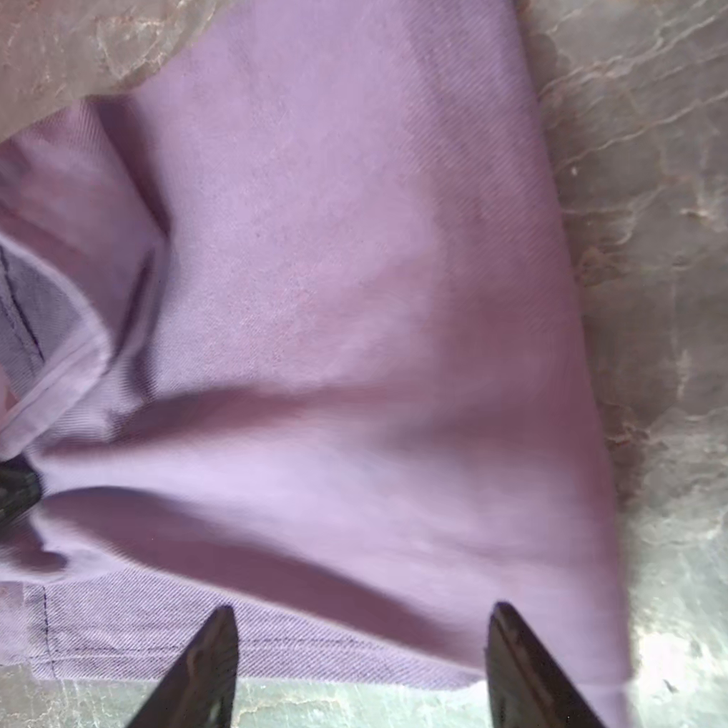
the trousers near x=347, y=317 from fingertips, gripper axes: left 0 cm, up 3 cm, forward 8 cm
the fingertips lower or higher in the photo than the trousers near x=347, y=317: lower
